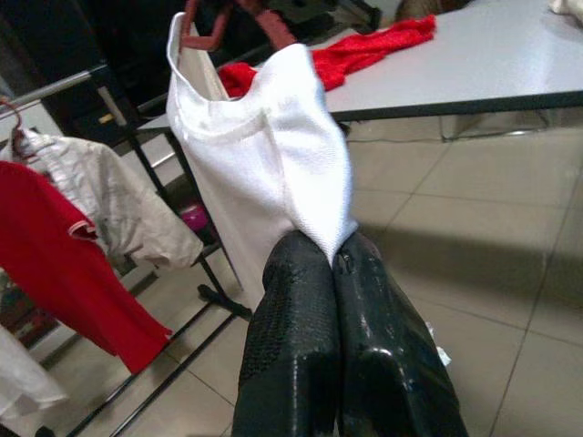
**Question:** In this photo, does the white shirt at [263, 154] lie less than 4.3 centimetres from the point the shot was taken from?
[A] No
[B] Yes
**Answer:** [A]

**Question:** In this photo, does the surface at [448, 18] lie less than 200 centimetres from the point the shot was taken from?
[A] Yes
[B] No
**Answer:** [A]

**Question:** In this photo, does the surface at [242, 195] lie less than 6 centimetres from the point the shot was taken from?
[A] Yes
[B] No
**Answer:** [B]

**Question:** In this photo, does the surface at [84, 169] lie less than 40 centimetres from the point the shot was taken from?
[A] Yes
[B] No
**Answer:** [B]

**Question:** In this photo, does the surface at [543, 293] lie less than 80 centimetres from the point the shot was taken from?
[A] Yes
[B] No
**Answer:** [B]

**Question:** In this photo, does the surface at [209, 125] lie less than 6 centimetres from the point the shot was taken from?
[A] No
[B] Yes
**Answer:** [A]

